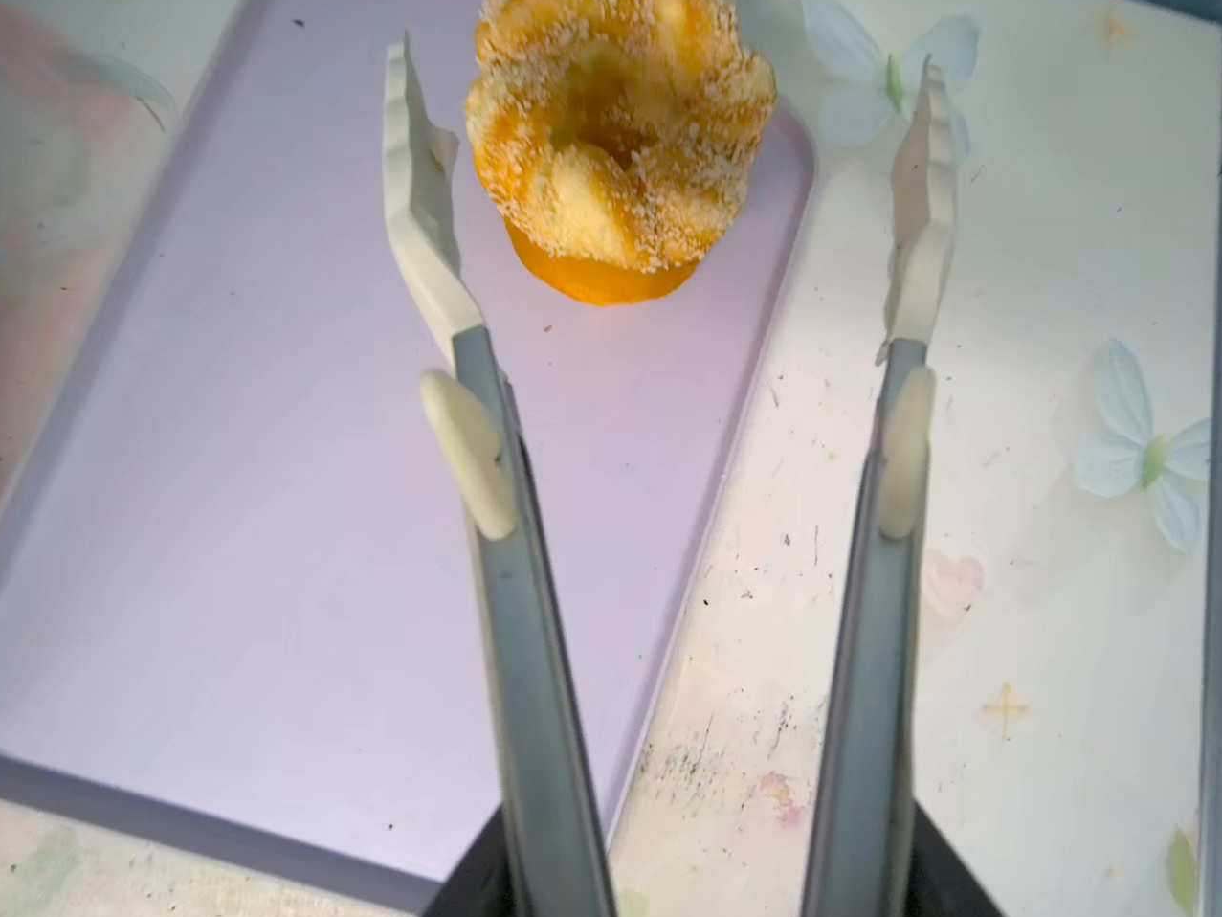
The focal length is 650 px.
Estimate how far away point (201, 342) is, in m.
0.278
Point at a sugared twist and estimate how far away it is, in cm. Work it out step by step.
Location: (619, 103)
Endpoints: (468, 127), (769, 116)
Size in the image = √((769 − 468)² + (127 − 116)²) = 301 px
Physical size ≈ 11.3 cm
Distance from the camera = focal length × physical size / size in the image = 650 × 11.3 / 301 = 24.4 cm
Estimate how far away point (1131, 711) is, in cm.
34.8
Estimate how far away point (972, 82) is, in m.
0.367
